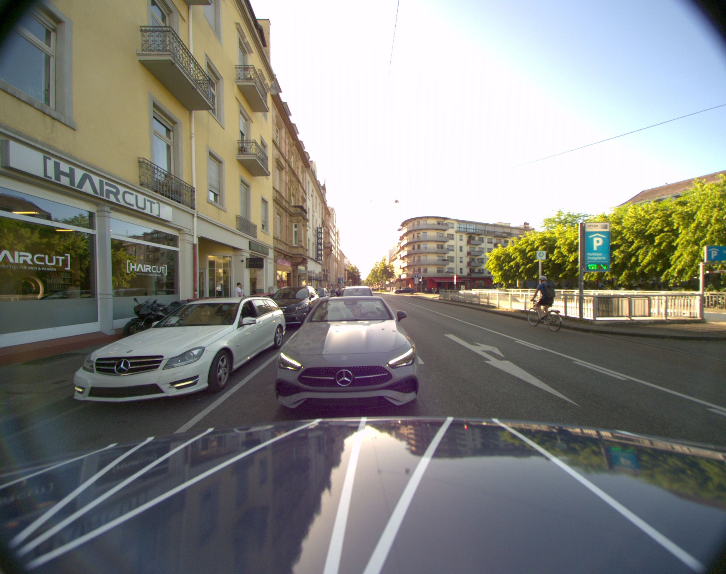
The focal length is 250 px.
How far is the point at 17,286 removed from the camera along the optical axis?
8.76 metres

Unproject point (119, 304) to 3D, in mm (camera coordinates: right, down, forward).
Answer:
(-6973, 413, 7266)

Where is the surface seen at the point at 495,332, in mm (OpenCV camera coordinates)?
(4659, 1513, 9068)

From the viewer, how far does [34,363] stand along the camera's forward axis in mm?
5185

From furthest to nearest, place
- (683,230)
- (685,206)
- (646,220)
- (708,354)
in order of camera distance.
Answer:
1. (646,220)
2. (685,206)
3. (683,230)
4. (708,354)

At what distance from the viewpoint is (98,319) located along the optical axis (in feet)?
21.8

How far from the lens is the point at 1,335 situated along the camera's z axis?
489 centimetres

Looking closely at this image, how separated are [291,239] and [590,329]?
71.2ft

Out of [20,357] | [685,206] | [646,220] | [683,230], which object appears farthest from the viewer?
[646,220]

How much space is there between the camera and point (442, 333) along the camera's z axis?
8.78 m

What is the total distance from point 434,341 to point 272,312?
4.74 metres

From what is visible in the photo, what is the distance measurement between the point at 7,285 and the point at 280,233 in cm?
1439

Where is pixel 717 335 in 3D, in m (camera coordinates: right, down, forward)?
(10.67, 1.38, 7.69)

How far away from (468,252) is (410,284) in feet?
56.3

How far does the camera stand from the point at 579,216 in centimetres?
4033

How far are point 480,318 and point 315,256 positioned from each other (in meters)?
26.8

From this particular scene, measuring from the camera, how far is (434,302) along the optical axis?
25789mm

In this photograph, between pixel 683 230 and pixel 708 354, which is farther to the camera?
pixel 683 230

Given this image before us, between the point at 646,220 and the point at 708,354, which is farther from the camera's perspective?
the point at 646,220

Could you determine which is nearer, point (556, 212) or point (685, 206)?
point (685, 206)

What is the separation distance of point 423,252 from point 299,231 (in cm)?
4161

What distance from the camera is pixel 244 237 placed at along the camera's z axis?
46.8 ft

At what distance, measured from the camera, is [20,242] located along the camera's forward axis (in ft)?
29.1
